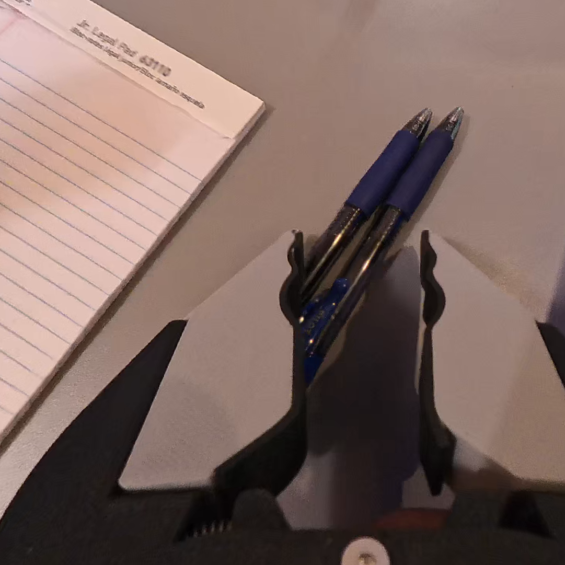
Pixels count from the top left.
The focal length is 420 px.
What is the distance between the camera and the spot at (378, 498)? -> About 13.7 centimeters
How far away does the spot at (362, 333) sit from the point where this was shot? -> About 15.0 centimeters
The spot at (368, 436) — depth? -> About 14.2 centimeters
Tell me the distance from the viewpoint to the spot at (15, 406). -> About 15.7 centimeters
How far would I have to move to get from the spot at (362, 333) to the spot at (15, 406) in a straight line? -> About 11.5 centimeters
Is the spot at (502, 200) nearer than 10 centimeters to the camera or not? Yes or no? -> No
